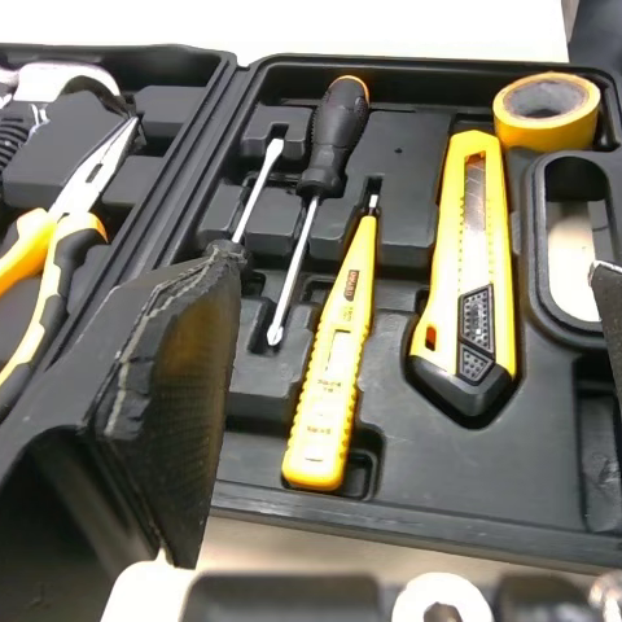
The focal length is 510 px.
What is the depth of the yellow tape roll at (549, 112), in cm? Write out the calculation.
Real span: about 4.4 cm
Opposite edges: (494, 112), (596, 112)
Apparent span = 596 - 494 = 102 px
Depth = focal length * real span / apparent span = 510 * 4.4 / 102 = 22.0 cm
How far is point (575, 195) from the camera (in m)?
0.217
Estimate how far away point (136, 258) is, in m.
0.185
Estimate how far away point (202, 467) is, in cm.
7.6
